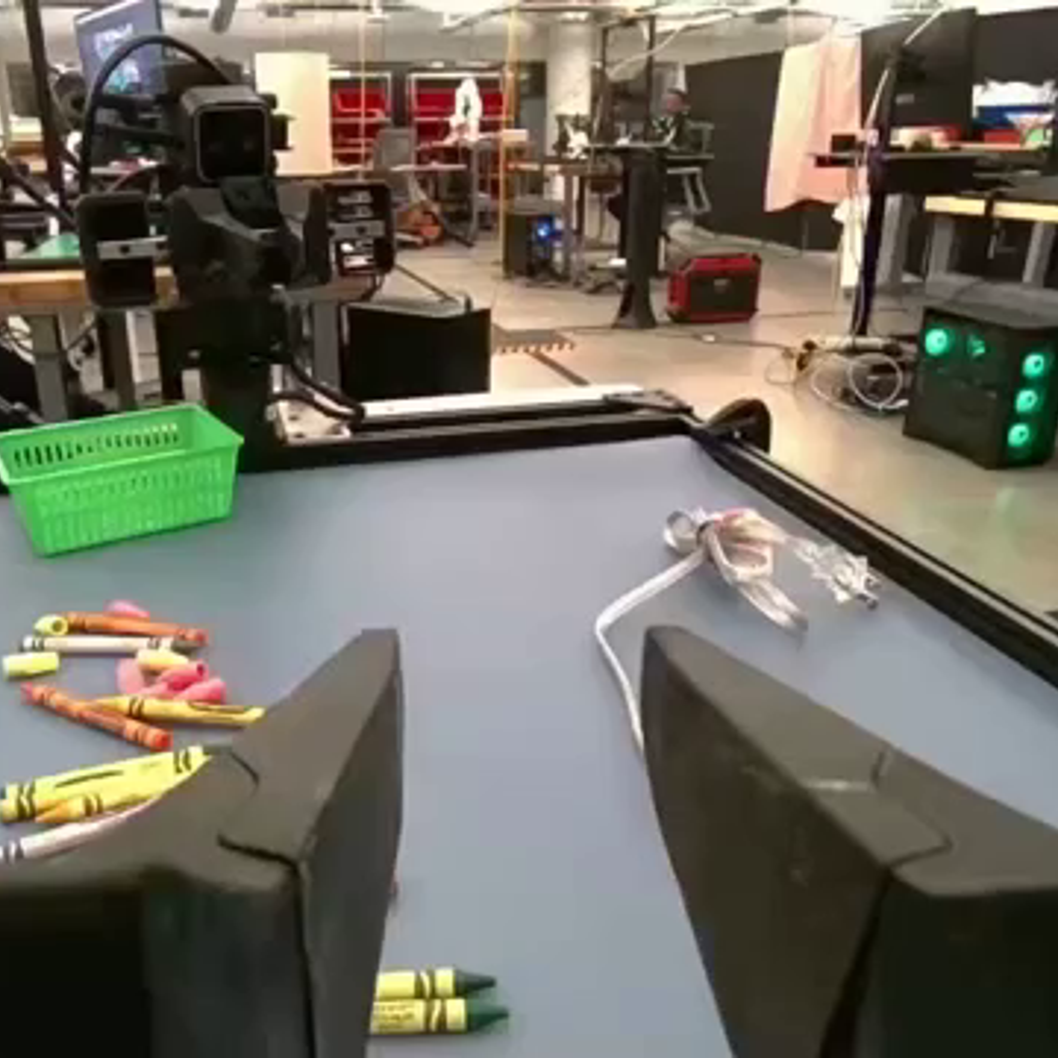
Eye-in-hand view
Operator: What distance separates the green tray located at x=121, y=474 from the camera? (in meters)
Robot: I'd say 0.60 m.
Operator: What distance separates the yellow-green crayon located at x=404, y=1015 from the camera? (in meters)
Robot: I'd say 0.28 m.
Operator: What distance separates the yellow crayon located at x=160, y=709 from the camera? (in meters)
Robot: I'd say 0.42 m.
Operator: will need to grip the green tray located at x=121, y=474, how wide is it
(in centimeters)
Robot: Around 13 cm, I'd say.
